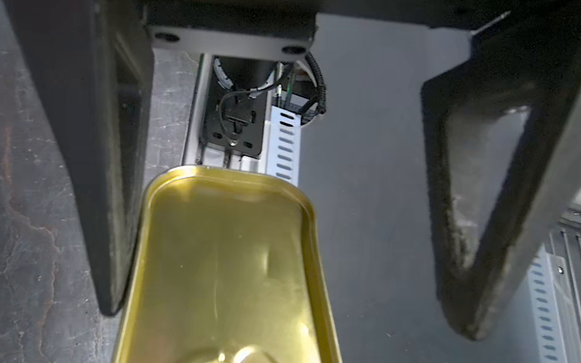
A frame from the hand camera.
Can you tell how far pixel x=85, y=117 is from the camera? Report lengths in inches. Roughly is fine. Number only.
3

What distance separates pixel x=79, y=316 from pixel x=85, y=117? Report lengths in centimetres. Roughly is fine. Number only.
29

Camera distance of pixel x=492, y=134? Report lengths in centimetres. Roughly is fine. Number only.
14

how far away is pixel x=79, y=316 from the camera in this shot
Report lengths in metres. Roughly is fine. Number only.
0.31

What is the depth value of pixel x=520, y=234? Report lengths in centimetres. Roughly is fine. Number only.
10

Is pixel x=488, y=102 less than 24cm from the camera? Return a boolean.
True

